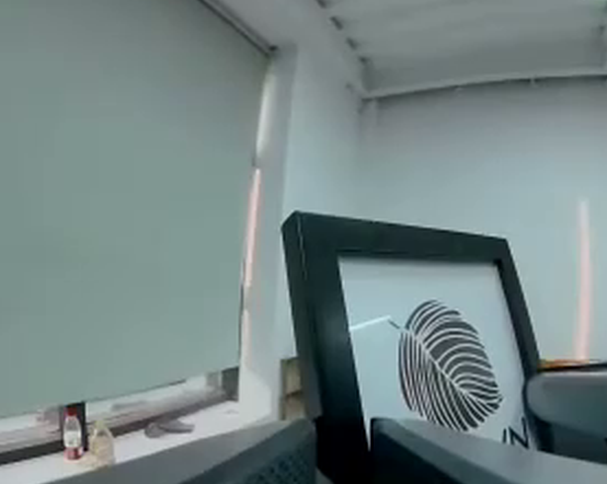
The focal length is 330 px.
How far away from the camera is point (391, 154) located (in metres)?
3.023

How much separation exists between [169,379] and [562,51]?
12.404ft

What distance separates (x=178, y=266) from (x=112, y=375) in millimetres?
636

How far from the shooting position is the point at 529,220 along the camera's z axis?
2.328 metres

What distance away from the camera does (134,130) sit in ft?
4.976

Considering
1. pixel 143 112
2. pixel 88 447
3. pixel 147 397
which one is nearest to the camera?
pixel 88 447

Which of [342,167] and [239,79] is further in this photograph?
[342,167]

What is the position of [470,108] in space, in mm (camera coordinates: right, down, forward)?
(1495, -1253, 2699)

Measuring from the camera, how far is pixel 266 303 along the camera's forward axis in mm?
2063

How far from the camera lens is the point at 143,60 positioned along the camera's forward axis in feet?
4.983

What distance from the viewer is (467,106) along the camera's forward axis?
270.7 centimetres

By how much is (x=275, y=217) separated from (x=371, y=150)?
1512mm

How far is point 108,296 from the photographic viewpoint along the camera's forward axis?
1413mm

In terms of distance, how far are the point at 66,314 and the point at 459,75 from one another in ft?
10.694

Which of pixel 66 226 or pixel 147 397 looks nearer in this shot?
pixel 66 226

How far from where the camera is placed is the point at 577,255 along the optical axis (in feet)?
6.848

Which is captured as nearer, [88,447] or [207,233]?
[88,447]

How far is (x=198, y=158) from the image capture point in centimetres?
184.9

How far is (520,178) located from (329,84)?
179.5 centimetres

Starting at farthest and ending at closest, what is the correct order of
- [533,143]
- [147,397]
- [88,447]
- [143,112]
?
[533,143]
[147,397]
[143,112]
[88,447]

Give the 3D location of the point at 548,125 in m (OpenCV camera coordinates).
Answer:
(2.070, -1.037, 2.315)

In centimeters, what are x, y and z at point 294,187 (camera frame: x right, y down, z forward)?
(-6.1, -36.8, 222.1)

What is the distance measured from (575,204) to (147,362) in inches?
124.12
